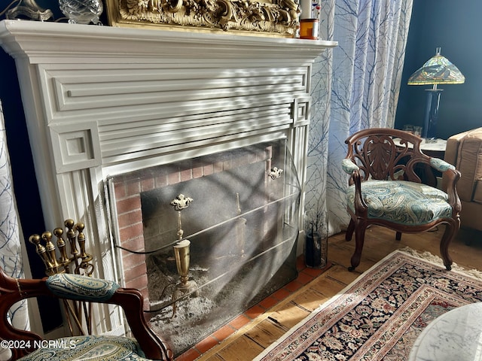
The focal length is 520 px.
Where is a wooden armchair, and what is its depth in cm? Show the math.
Pixel: (396, 188)
Opposite edges: (346, 140), (450, 259)
Apparent size = √((450 - 346)² + (259 - 140)²) = 158 px
Real size ≈ 82.7 cm
Depth = focal length × real size / apparent size = 520 × 82.7 / 158 = 272.2 cm
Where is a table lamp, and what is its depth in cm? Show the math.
Pixel: (434, 78)
Opposite edges: (425, 141), (440, 48)
Apparent size = √((440 - 425)² + (141 - 48)²) = 94 px
Real size ≈ 56.6 cm
Depth = focal length × real size / apparent size = 520 × 56.6 / 94 = 313.1 cm
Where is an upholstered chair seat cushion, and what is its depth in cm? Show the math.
Pixel: (402, 201)
Opposite edges: (346, 194), (451, 207)
Apparent size = √((451 - 346)² + (207 - 194)²) = 106 px
Real size ≈ 53.6 cm
Depth = focal length × real size / apparent size = 520 × 53.6 / 106 = 262.9 cm
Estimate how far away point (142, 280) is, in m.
2.140
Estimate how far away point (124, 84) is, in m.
1.935
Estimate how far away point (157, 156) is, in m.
2.104
